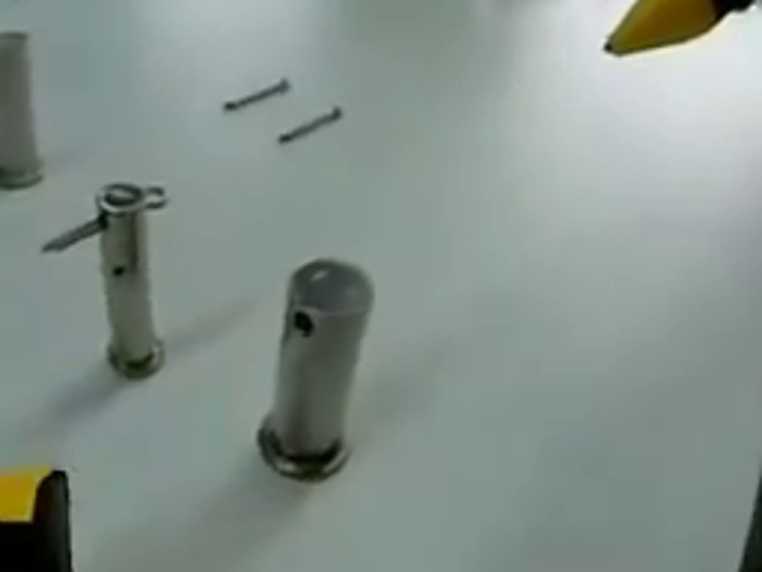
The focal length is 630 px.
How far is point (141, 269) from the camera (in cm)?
16.3
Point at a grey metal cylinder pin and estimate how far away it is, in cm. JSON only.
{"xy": [331, 293], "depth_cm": 14.1}
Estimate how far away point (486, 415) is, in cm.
20.3
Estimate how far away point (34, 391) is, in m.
0.164
